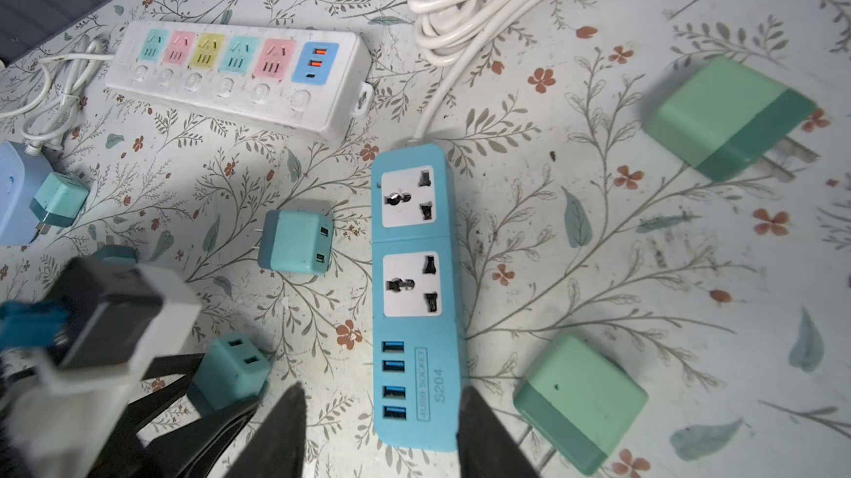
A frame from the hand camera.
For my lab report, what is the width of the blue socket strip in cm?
That'd be about 5.1 cm.

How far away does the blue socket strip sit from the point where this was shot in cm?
Approximately 18.9 cm.

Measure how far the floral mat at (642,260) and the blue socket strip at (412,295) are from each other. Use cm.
Straight line: 12.6 cm.

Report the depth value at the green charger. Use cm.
About 15.7 cm.

